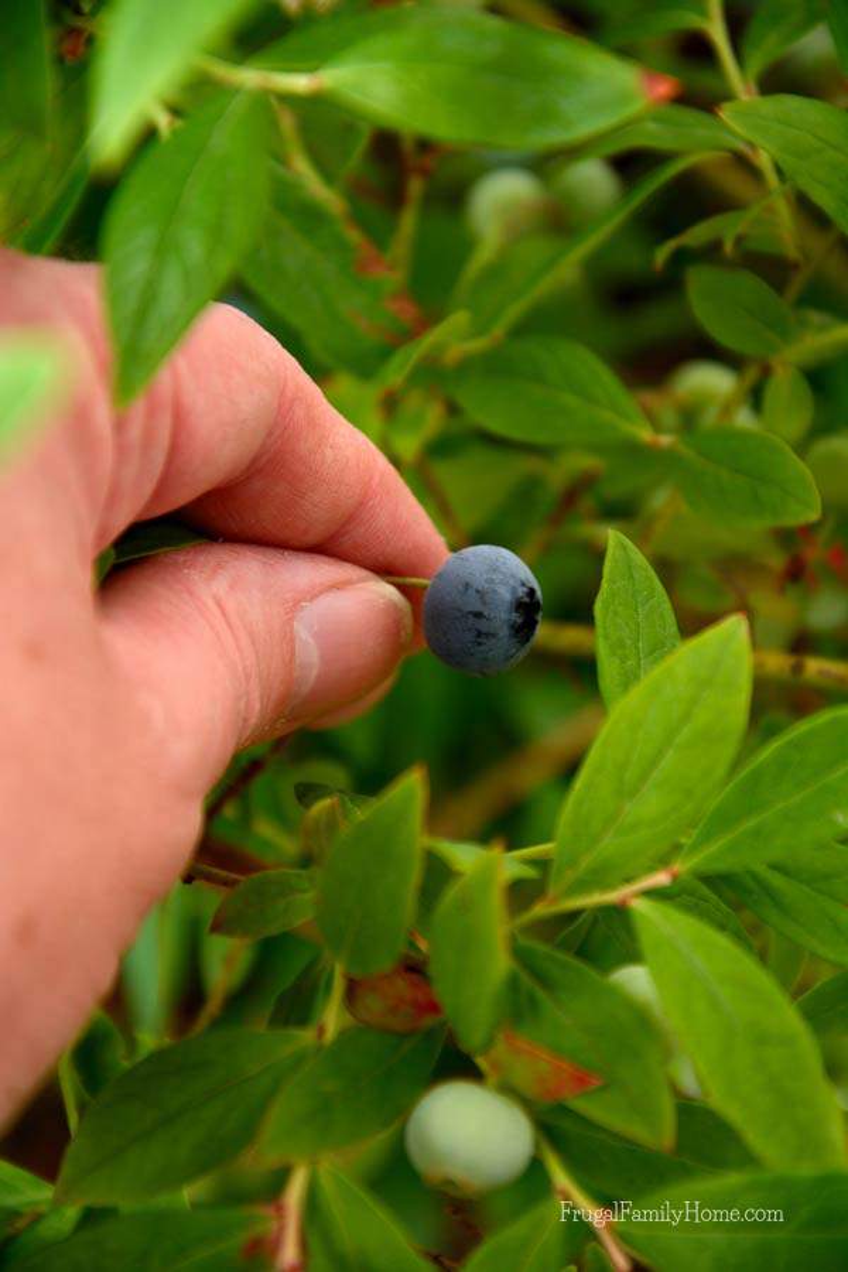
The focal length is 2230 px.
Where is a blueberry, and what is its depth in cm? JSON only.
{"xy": [482, 609], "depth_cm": 25.7}
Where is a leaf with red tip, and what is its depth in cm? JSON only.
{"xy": [583, 1046], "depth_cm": 21.9}
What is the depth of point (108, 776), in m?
0.210
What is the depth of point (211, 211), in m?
0.213
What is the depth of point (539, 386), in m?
0.302
